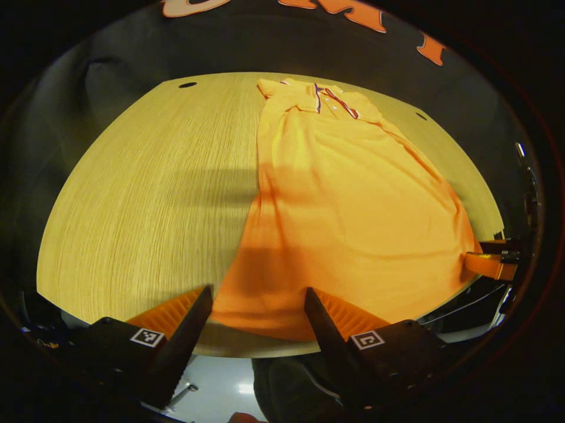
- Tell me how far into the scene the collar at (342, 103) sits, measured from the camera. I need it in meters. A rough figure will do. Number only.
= 0.35
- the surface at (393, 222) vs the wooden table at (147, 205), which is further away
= surface at (393, 222)
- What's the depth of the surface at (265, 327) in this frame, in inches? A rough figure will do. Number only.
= 5
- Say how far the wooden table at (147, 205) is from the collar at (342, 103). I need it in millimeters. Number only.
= 441
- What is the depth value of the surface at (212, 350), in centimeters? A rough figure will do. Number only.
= 11
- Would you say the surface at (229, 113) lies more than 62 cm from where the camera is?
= nope
